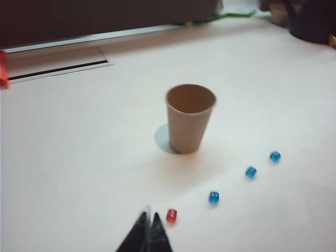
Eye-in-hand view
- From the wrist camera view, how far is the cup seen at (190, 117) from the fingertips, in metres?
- About 0.223 m
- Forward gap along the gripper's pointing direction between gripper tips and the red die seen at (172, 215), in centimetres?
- About 13.5 cm
